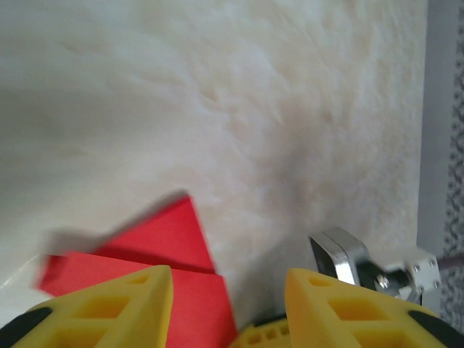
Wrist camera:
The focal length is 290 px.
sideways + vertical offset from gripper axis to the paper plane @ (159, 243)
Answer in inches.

It's 1.5 in to the left and 1.1 in down in the gripper's frame.

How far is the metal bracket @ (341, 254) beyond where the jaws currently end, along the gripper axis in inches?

Approximately 2.6 in.

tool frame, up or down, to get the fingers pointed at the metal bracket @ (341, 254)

Move the gripper down.

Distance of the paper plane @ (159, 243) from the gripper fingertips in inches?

Around 2.8 in, I'd say.

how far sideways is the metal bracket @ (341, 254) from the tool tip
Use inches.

2.7 in to the right or so.

